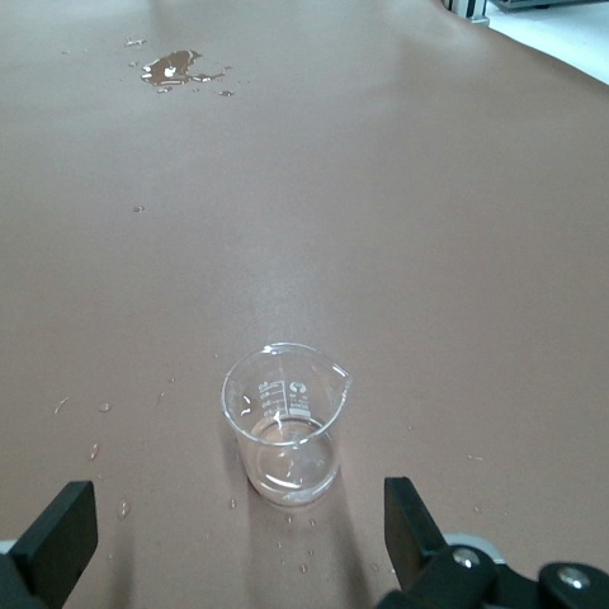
> How far am I from the cup located at 284,396, measured at the fingertips? Reply in plain English.
About 0.106 meters.
